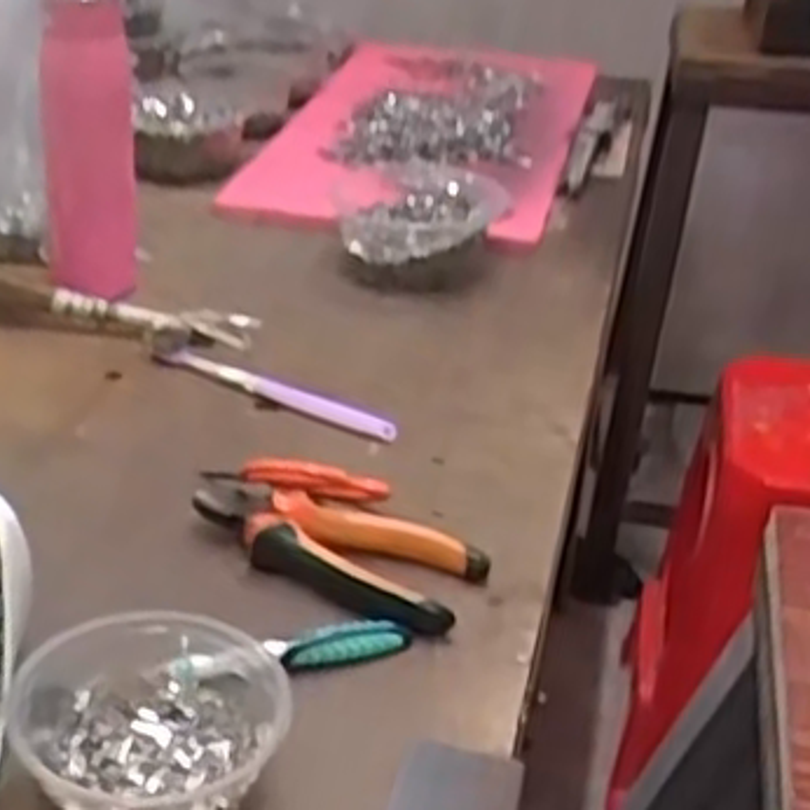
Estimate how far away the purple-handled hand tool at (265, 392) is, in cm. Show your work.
Edges: (166, 353), (397, 435)
Physical span parallel to the image plane ≈ 15.4 cm
Apparent span = √((397 - 166)² + (435 - 353)²) = 245 px
Focal length ≈ 1340 px
Depth = focal length × physical span / apparent span = 1340 × 15.4 / 245 = 84.2 cm
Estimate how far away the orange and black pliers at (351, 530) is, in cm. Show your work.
Edges: (198, 488), (480, 582)
Physical span parallel to the image plane ≈ 14.9 cm
Apparent span = √((480 - 198)² + (582 - 488)²) = 297 px
Depth = focal length × physical span / apparent span = 1340 × 14.9 / 297 = 67.2 cm
